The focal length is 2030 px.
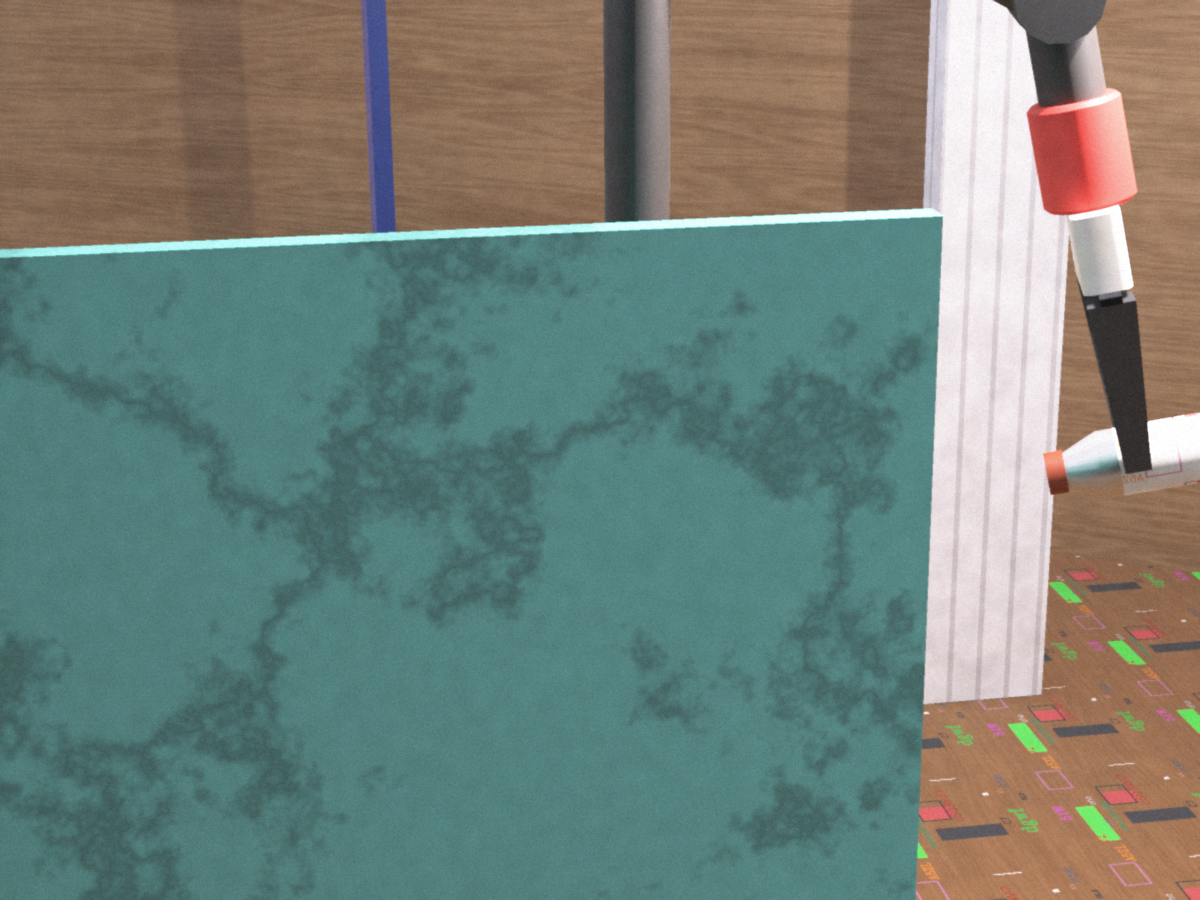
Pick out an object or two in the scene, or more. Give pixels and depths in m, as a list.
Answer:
- bottle [1106, 465]: 1.389 m

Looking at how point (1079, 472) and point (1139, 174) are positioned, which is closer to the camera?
point (1079, 472)

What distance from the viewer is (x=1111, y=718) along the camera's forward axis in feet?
11.66

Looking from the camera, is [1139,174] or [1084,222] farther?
[1139,174]

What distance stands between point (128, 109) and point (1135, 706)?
281.5cm

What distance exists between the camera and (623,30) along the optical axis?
1.33 metres

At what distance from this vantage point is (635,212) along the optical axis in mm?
1361

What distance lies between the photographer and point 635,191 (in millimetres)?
1357

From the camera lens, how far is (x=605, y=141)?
4.472 feet

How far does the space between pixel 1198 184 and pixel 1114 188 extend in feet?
9.22

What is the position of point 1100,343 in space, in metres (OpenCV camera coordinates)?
(0.331, -0.070, 1.340)

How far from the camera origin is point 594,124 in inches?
175.99

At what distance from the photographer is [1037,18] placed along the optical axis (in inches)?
51.23

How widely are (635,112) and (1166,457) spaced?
430 millimetres

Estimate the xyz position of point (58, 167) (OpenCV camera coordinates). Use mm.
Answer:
(-1360, -710, 5092)

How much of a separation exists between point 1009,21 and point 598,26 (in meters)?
1.34

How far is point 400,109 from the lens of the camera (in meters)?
4.65

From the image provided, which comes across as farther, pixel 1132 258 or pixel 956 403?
pixel 1132 258
